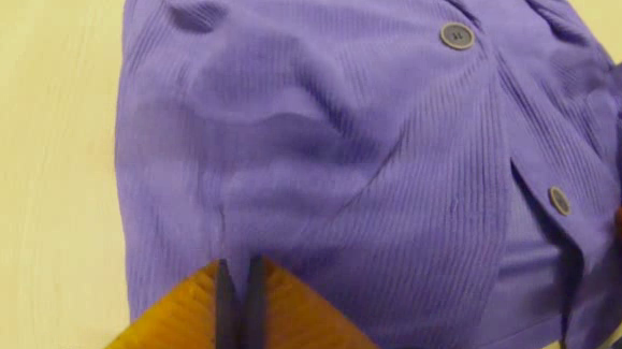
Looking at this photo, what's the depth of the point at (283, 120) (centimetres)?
Close to 15.8 centimetres.
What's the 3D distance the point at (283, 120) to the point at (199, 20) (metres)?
About 0.085 metres apart.
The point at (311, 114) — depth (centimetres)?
Estimated at 16.2 centimetres.
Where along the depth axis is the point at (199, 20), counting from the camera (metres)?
0.166 metres, roughly.
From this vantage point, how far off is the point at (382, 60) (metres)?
0.174 metres from the camera.
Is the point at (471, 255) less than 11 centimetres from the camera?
no
